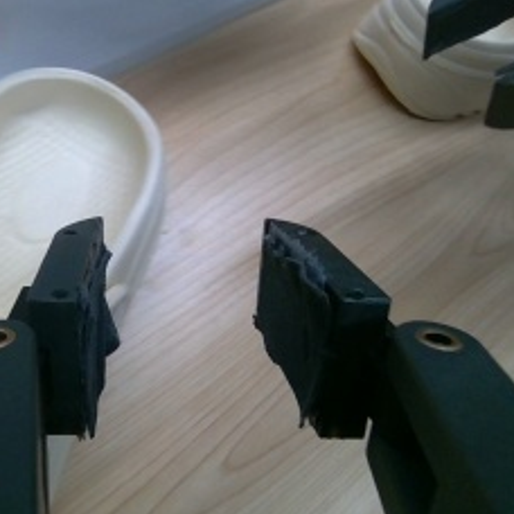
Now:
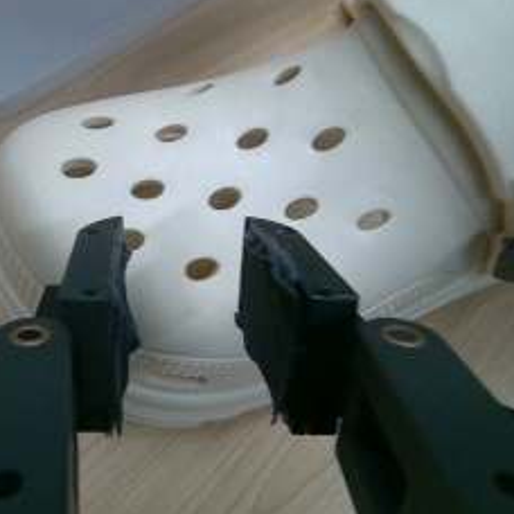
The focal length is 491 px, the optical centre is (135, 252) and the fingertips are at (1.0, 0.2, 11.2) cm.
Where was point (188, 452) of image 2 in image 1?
[172, 407]
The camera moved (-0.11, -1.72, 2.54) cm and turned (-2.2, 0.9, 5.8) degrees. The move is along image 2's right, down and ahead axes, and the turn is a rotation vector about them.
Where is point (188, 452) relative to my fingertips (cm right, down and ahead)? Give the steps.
In image 1: (172, 407)
Lens distortion: small
Without the rotation = (172, 407) rotated by (2.2, -0.9, -5.8) degrees = (178, 382)
Parallax in y = 382 − 452 = -70 px
Pixels from centre = 382 − 252 = 130 px
Depth = (focal length × move down − pixels from centre × move ahead) ÷ parallax = (491 × (-1.72) − 130 × 2.54) ÷ (-70) = (-844.52 − 330.2) ÷ (-70) = -1174.72 ÷ (-70) = 16.8 cm
Right of the camera = (x − centre x) × depth ÷ focal length = (188 − 135) × 16.8 ÷ 491 = 1.8 cm
Down from the camera = (y − centre y) × depth ÷ focal length = (452 − 252) × 16.8 ÷ 491 = 6.8 cm
Offset = (right, down, depth) − fingertips = (1.8, 6.8, 16.8) − (1.0, 0.2, 11.2) = (0.8, 6.6, 5.6) cm
Would closing now pinch that exact spot? no
